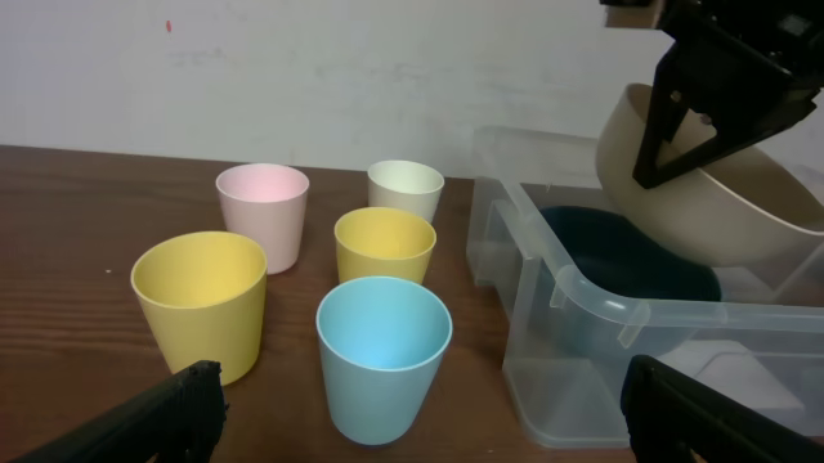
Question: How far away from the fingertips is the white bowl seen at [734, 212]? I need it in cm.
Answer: I'd put it at 23.9 cm.

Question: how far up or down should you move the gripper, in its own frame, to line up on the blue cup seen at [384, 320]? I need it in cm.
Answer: In the gripper's own frame, the vertical correction needed to align with the blue cup seen at [384, 320] is 10.2 cm down.

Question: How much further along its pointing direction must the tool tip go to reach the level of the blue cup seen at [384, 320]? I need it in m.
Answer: I'd say 0.152 m.

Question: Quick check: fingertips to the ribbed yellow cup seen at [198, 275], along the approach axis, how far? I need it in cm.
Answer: 17.8 cm.

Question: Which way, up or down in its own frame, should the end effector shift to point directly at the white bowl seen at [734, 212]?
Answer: To aim directly at the white bowl seen at [734, 212], the end effector must shift, in its own frame, down.

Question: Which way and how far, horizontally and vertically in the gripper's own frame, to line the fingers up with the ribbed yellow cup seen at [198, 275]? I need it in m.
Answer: The gripper should go 0.151 m left and 0.084 m down.

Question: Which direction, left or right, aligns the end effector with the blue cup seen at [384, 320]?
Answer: Left, as far as I can tell.

